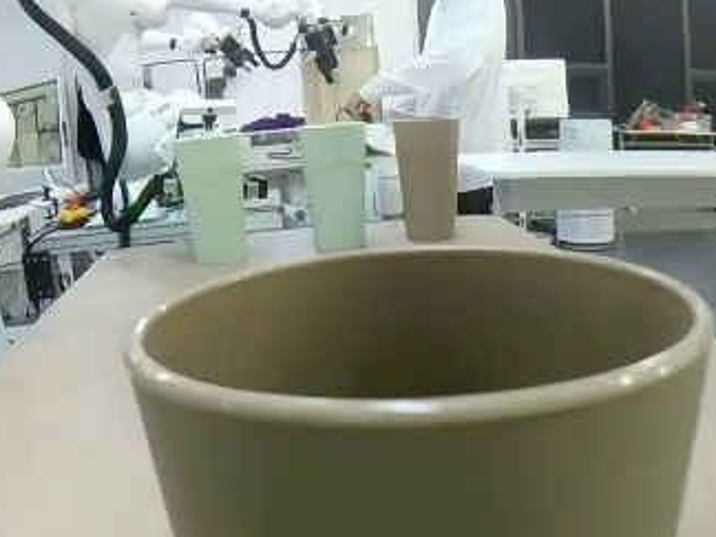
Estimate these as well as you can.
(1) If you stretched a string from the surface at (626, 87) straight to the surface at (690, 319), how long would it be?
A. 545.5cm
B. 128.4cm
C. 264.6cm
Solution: A
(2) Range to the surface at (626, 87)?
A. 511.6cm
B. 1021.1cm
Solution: A
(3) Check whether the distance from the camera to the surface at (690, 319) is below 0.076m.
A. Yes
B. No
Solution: B
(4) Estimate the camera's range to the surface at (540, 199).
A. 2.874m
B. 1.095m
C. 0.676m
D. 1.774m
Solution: D
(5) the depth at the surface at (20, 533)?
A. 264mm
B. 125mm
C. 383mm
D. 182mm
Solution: C
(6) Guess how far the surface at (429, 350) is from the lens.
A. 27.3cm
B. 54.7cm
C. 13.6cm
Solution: C
